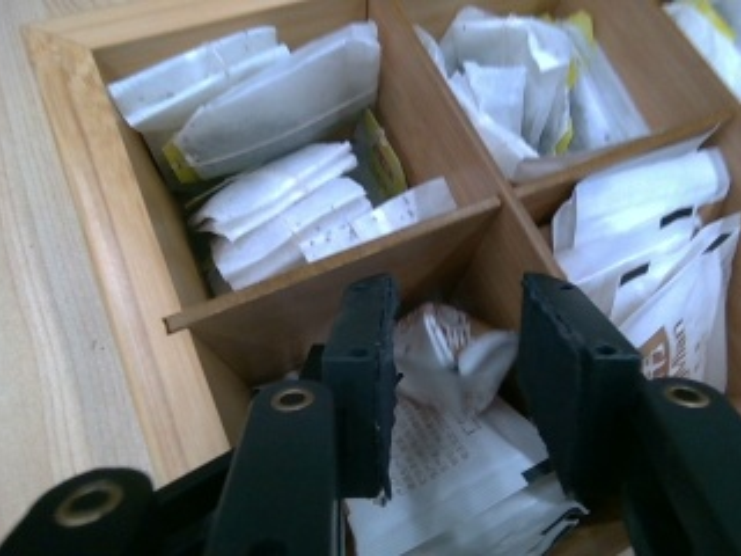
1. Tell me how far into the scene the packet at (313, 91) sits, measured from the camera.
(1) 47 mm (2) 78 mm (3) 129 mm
(3) 129 mm
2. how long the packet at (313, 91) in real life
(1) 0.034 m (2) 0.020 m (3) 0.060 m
(3) 0.060 m
